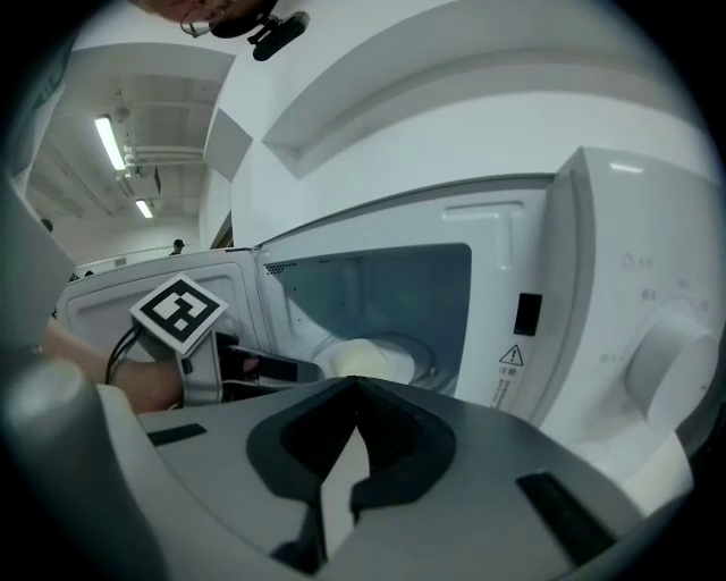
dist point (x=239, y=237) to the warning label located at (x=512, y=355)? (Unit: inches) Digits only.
35.3
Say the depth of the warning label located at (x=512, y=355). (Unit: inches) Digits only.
2.8
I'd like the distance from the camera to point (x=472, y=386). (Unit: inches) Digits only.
3.4
